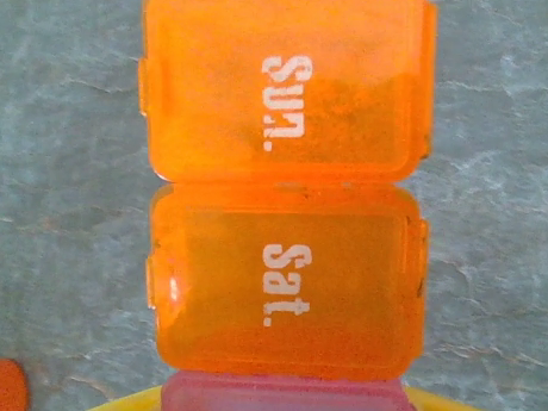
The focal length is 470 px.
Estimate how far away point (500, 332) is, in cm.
18.3
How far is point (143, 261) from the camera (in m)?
0.268
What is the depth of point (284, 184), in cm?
6.6
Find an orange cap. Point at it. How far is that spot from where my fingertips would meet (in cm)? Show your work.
Where the fingertips would meet: at (297, 410), depth ≈ 9.3 cm
Orange cap: at (284, 75), depth ≈ 6.3 cm
Forward = object depth − fingertip depth = 6.3 − 9.3 = -3.0 cm
Right of the fingertips ≈ -0.2 cm
Down from the fingertips ≈ -5.7 cm
Straight-line distance = √(forward² + right² + down²) = √((-3.0)² + (-0.2)² + (-5.7)²) = 6.4 cm
